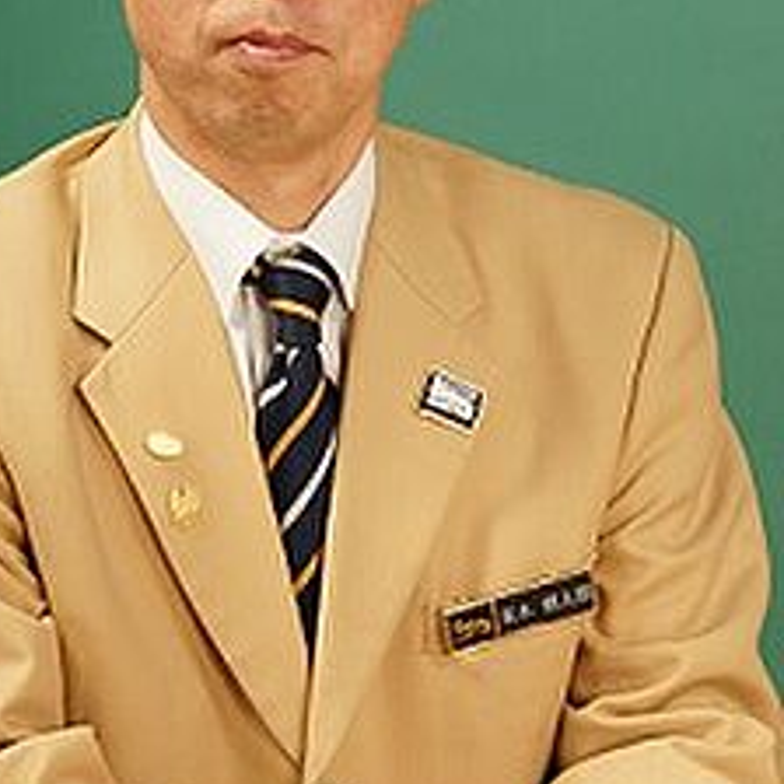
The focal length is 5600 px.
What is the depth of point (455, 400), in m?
2.449
